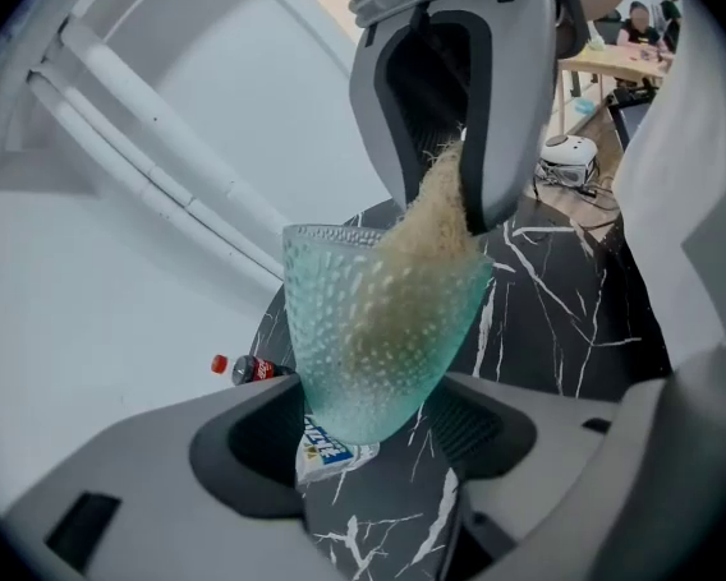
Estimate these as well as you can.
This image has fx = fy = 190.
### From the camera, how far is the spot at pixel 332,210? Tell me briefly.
Depth: 76.9 cm.

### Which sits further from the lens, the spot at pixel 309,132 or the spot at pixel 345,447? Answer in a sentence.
The more distant is the spot at pixel 309,132.

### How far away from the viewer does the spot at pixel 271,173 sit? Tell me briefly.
Close to 58.5 cm.

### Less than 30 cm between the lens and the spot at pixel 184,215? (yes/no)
no

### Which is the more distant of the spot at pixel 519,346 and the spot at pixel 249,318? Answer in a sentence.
The more distant is the spot at pixel 249,318.

